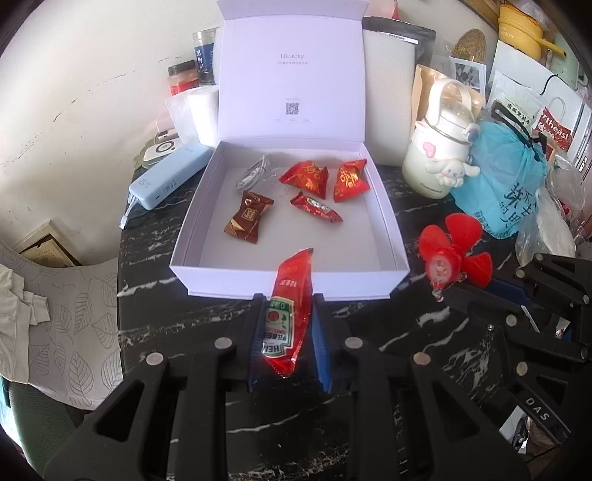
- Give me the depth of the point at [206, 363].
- 6.6 centimetres
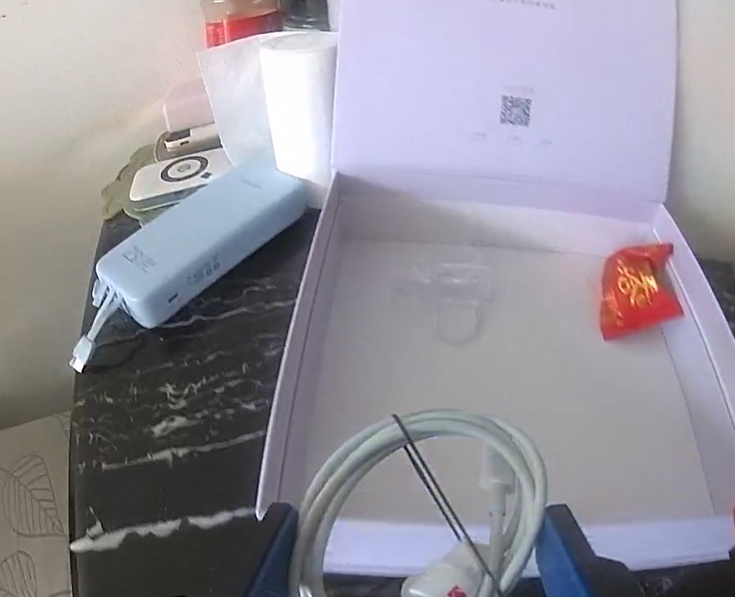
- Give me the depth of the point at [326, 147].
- 34.1 centimetres
